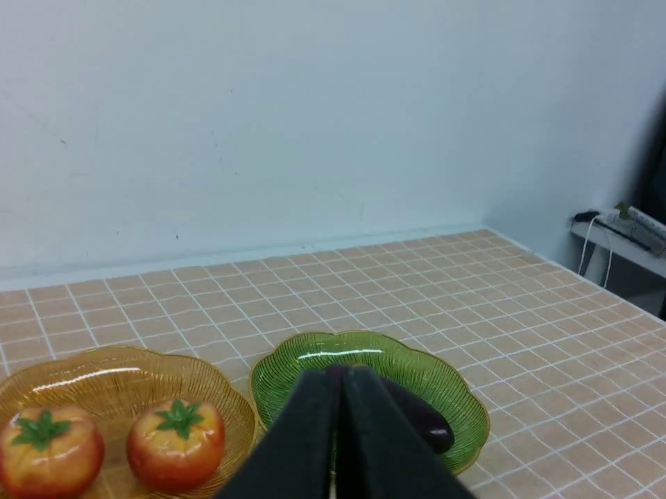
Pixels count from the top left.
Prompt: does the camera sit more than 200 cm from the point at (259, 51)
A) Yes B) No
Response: B) No

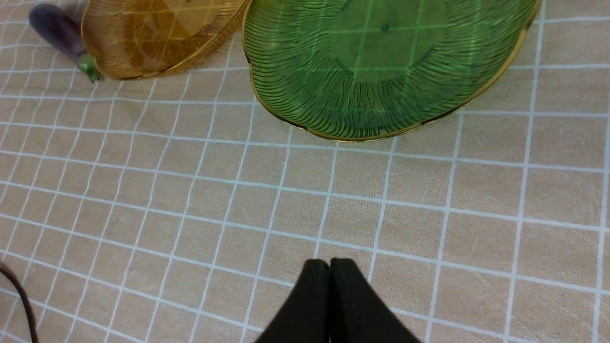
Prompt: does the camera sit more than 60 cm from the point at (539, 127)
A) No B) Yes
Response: A) No

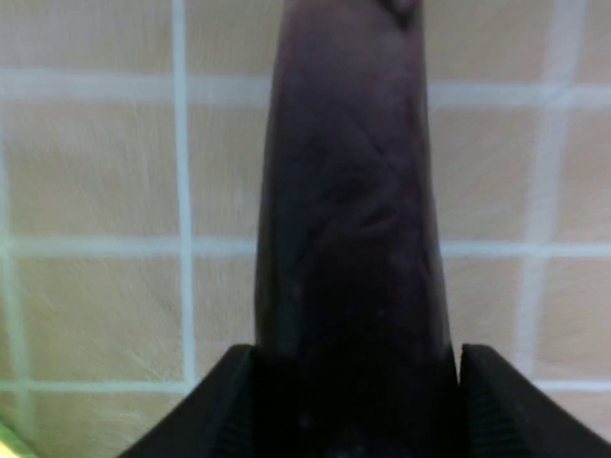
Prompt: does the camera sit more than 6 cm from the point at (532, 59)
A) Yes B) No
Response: A) Yes

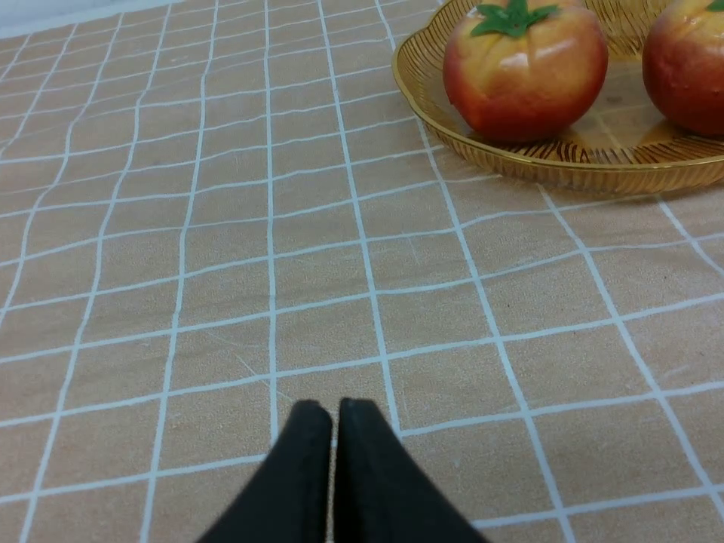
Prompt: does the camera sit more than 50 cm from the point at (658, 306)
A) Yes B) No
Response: B) No

